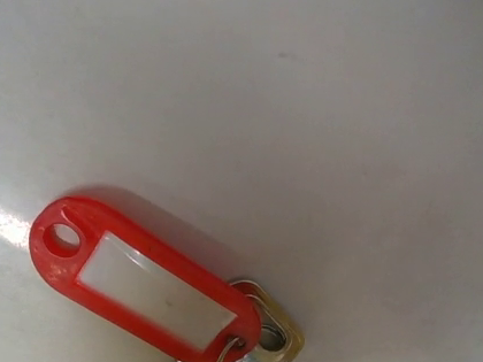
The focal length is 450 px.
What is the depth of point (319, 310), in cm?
10.0
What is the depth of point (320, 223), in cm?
9.2
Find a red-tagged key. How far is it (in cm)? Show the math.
Pixel: (91, 252)
Opposite edges: (37, 217), (244, 354)
Size in the image = √((244 − 37)² + (354 − 217)²) = 248 px
True size ≈ 5.0 cm
Depth = focal length × true size / size in the image = 450 × 5.0 / 248 = 9.1 cm
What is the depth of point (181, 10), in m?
0.075
